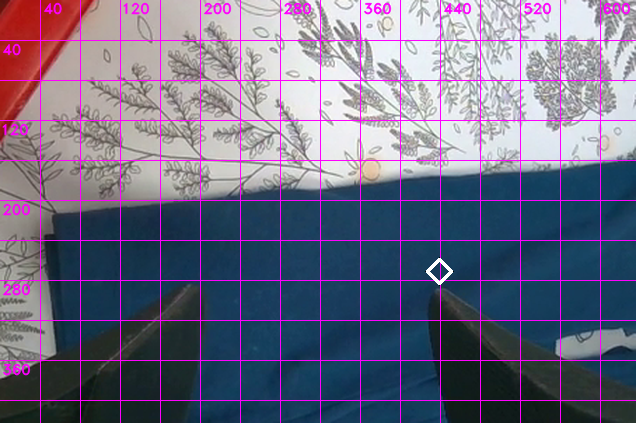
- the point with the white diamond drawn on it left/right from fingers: 6.3cm right
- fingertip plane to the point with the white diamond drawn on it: 8.4cm
